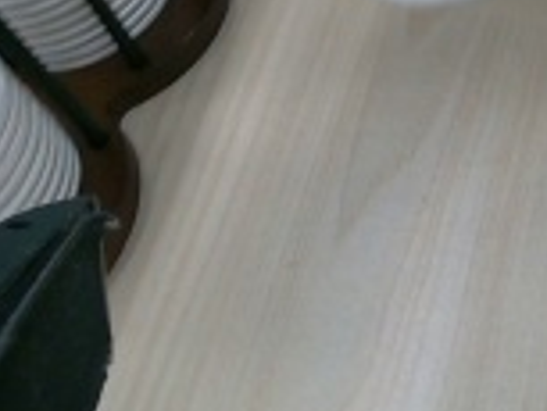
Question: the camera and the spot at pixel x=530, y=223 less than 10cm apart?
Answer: no

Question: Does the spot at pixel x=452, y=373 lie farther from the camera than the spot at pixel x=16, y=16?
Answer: no

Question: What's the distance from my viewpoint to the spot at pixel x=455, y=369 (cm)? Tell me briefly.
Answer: In this image, the depth of the spot at pixel x=455, y=369 is roughly 20.4cm.

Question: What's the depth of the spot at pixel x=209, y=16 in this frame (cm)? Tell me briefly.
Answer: The estimated depth of the spot at pixel x=209, y=16 from the camera is 30.6cm.

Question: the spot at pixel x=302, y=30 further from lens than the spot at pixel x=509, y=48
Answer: yes

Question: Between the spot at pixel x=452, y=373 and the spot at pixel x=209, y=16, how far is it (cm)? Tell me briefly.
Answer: The distance of the spot at pixel x=209, y=16 from the spot at pixel x=452, y=373 is about 17.3cm.

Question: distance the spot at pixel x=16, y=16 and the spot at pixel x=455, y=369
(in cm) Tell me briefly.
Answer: Going straight from the spot at pixel x=16, y=16 to the spot at pixel x=455, y=369 covers 20.1cm.

